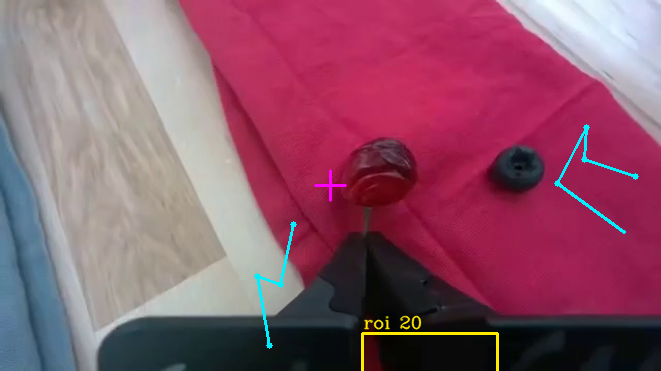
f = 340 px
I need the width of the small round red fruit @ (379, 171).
Roughly 0.9 inches.
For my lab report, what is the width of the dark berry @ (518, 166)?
It measures about 0.6 inches.
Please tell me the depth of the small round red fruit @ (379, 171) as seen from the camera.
That's 3.9 inches.
